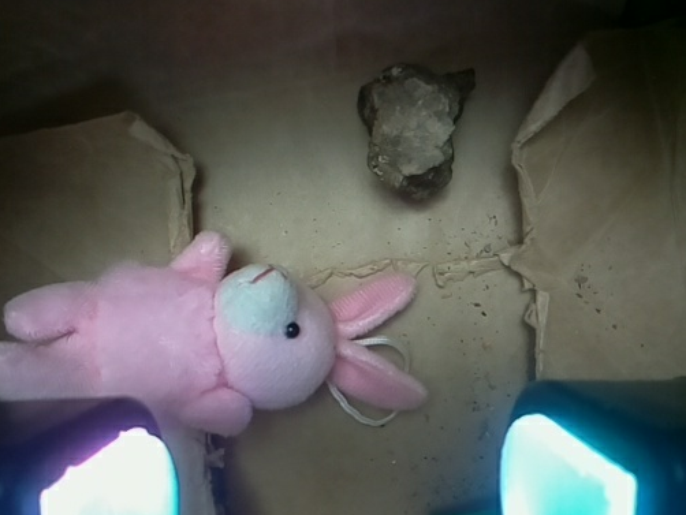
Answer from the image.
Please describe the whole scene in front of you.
A pink stuffed rabbit with a white cord loop lies on its back on a worn brown surface, and a rough rock with a pale crystalline face sits farther away. Creased flaps with torn edges are on both sides, and there are dark crumbs scattered about. My gripper fingers show at the bottom, with bright, bluish glare on them.
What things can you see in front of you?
I can see a pink plush toy, a rough rock and my two gripper fingers.
In three-dimensional space, how far apart are the rock at column 412, row 129 and the surface at column 140, row 103 in m?
0.088
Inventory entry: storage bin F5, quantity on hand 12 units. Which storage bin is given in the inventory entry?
Bin F5
Guess how far the rock at column 412, row 129 is from the lens. Give it in m.
0.139
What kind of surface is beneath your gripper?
Worn brown cardboard or paper
